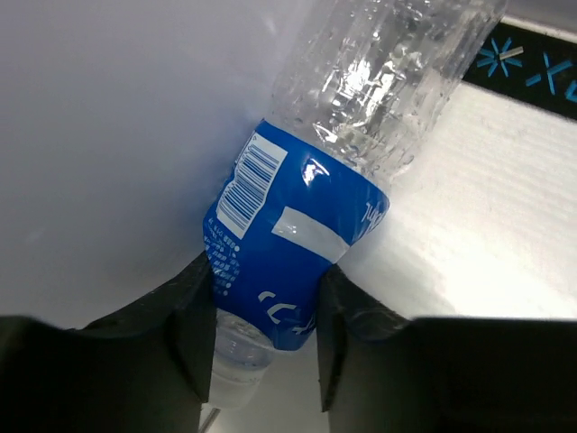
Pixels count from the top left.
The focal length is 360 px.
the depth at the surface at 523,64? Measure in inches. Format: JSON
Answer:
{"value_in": 6.2}
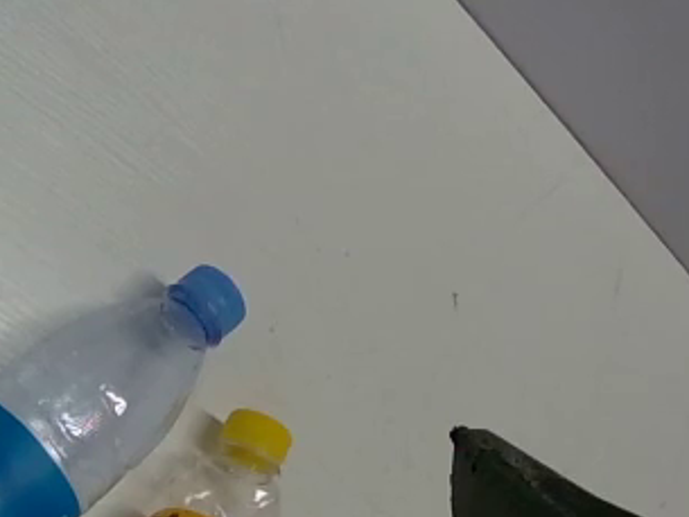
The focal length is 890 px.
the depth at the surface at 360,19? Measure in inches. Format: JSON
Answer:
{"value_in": 20.5}
